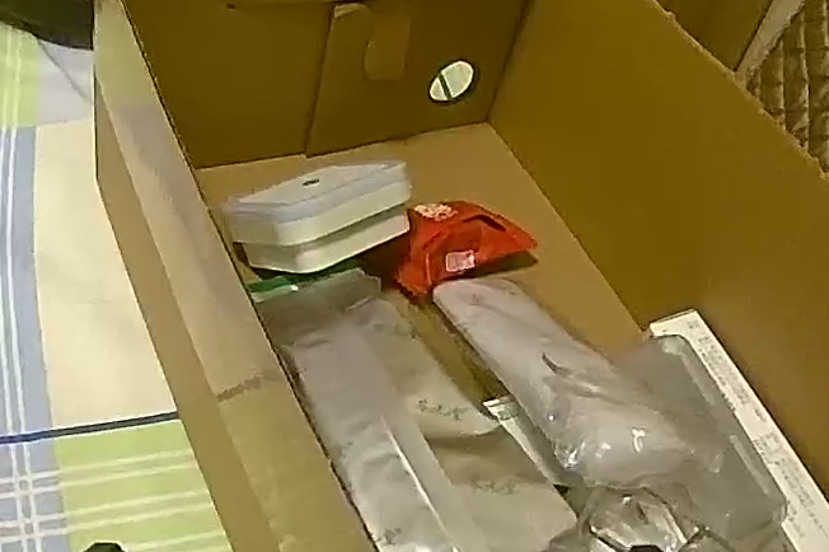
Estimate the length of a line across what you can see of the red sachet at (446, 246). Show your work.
True size ≈ 3.4 cm
Opposite edges: (427, 203), (459, 275)
Size in the image = √((459 - 427)² + (275 - 203)²) = 79 px
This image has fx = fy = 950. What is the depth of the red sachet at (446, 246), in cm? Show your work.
Depth = focal length · true size / size in the image = 950 · 3.4 / 79 = 40.9 cm
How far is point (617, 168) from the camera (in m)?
0.407
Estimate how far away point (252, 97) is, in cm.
40.3
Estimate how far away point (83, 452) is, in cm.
32.8
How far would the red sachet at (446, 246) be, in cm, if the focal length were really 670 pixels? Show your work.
Depth = focal length · true size / size in the image = 670 · 3.4 / 79 = 28.8 cm
